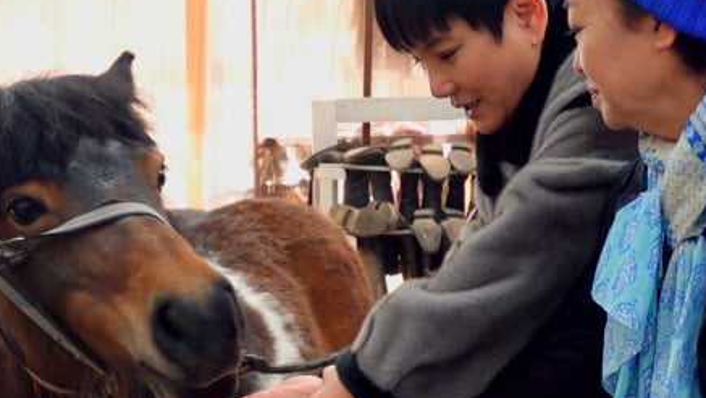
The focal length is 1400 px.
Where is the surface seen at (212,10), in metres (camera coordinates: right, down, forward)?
(-0.62, -0.83, 6.16)

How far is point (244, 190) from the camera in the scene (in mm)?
6216

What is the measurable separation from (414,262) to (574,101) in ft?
10.4

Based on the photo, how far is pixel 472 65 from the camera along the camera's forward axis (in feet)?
6.55

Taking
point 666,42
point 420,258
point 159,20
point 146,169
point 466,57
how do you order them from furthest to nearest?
point 159,20 > point 420,258 > point 146,169 > point 466,57 > point 666,42

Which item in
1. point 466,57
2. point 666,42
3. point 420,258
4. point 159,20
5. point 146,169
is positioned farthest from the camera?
point 159,20

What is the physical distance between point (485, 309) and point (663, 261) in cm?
23

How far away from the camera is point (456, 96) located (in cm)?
207

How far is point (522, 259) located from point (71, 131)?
93cm

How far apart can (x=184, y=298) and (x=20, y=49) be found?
4.25 meters

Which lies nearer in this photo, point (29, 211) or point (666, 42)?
point (666, 42)

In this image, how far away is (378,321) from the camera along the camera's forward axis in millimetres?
1796

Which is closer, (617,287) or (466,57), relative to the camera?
(617,287)

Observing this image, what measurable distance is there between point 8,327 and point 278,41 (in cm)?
391

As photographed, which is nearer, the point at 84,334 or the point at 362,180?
the point at 84,334

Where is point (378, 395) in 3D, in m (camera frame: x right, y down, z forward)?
(0.03, 0.25, 1.77)

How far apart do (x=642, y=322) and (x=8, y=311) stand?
122 centimetres

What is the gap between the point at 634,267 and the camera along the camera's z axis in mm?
1614

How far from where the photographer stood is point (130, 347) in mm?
2136

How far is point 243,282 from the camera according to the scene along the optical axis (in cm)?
337

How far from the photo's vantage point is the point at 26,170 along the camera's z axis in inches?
90.9

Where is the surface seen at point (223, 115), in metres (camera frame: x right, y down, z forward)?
(-0.57, -0.37, 6.20)

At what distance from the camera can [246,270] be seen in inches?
137
